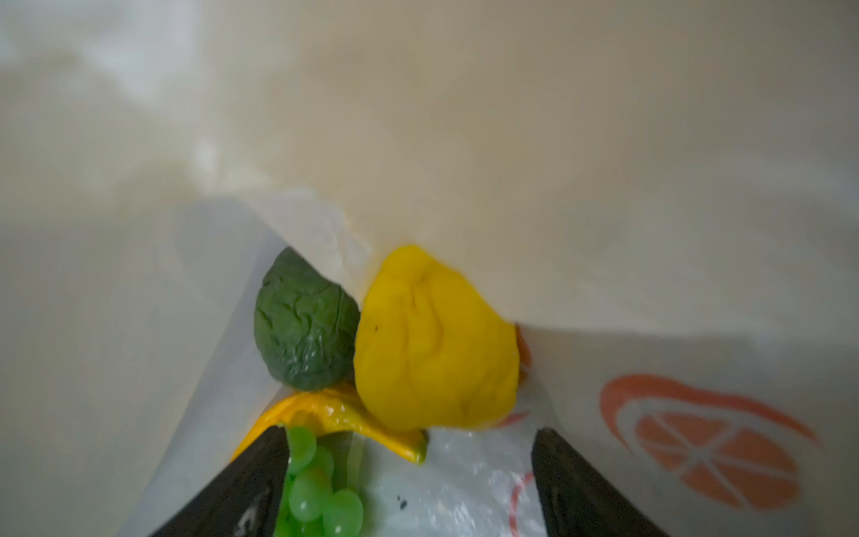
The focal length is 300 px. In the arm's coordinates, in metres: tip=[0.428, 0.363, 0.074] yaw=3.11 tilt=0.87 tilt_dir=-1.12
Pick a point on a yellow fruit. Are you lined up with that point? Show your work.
Yellow fruit: pixel (436, 353)
Spot straight below the gripper: (426, 431)
Error right in the picture ~ 0.006 m
Error up in the picture ~ 0.024 m
Picture right, in the arm's axes = (cos(yaw), sin(yaw)) = (cos(3.11), sin(3.11)) = (-1.000, 0.032)
Picture up, in the arm's axes = (-sin(yaw), cos(yaw)) = (-0.032, -1.000)
Move = error right * picture right + error up * picture up = 0.006 * (-1.000, 0.032) + 0.024 * (-0.032, -1.000) = (-0.007, -0.024) m
Goal = tip + move = (0.428, 0.363) + (-0.007, -0.024) = (0.421, 0.339) m
Distance to move = sqrt((-0.007)**2 + (-0.024)**2) = 0.025 m
Lined up (within 0.02 m)? 0.025 >= 0.02, so no
